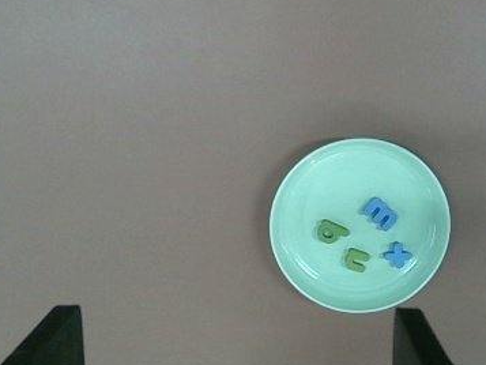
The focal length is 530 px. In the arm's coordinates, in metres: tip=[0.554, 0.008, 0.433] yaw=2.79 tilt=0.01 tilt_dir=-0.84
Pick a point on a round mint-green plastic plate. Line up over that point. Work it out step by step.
Round mint-green plastic plate: at (338, 179)
Spot straight below the gripper: (265, 159)
Gap right in the image ≈ 0.083 m
Gap up in the image ≈ -0.023 m
Image right, in the arm's axes = (cos(yaw), sin(yaw)) = (cos(2.79), sin(2.79)) = (-0.939, 0.344)
Image up, in the arm's axes = (-sin(yaw), cos(yaw)) = (-0.344, -0.939)
Move = gap right × image right + gap up × image up = 0.083 × (-0.939, 0.344) + (-0.023) × (-0.344, -0.939) = (-0.070, 0.050) m
Target = tip + move = (0.554, 0.008) + (-0.070, 0.050) = (0.484, 0.058) m
Length of the move = √((-0.070)² + 0.050²) = 0.086 m
Already lined up (within 0.02 m)? 0.086 ≥ 0.02, so no
